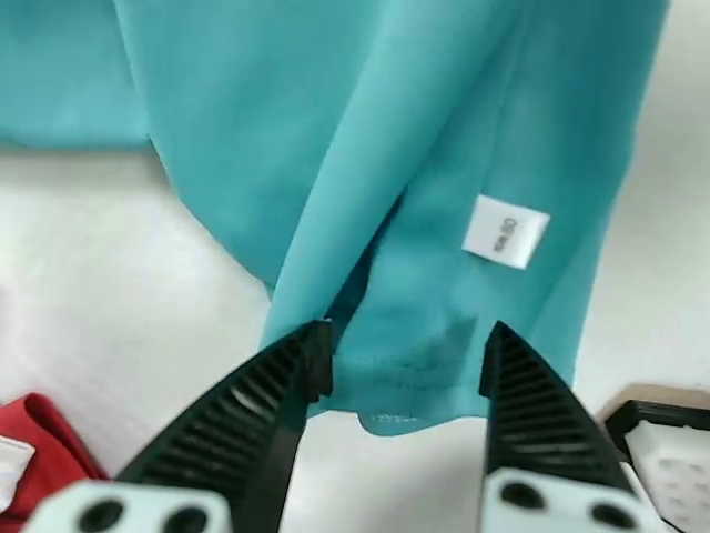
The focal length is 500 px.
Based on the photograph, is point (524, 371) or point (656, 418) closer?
point (524, 371)

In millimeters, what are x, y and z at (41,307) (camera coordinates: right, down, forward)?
(-124, 16, 200)

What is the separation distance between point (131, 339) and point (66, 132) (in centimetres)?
8.1

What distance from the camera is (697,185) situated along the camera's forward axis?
161 millimetres

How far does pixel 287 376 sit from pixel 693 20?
154 mm

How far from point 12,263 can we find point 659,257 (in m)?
0.24

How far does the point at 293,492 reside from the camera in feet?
0.71

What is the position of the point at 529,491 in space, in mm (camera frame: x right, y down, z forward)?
(26, 33, 75)

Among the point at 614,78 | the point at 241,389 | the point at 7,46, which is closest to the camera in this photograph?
the point at 241,389

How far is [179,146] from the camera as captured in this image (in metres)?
0.16

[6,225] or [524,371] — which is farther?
[6,225]

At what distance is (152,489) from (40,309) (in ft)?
0.52

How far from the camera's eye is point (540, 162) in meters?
0.14

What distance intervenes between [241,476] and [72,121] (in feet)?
0.48

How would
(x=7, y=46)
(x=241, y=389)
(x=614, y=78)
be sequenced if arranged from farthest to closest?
(x=7, y=46) → (x=614, y=78) → (x=241, y=389)

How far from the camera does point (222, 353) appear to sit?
0.652 ft

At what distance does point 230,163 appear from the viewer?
157mm

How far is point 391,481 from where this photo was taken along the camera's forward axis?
0.691 ft

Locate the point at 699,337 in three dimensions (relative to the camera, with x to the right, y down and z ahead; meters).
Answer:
(0.121, 0.025, 0.177)

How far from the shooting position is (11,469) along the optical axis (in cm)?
20.5

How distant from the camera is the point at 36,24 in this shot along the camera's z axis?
0.538ft
